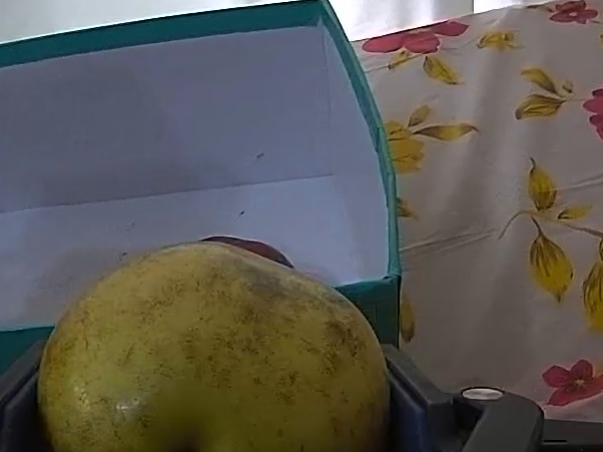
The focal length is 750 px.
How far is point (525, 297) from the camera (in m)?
0.32
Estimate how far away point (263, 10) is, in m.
0.37
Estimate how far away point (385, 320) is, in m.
0.21
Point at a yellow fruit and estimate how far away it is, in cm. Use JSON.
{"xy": [213, 393], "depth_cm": 9.5}
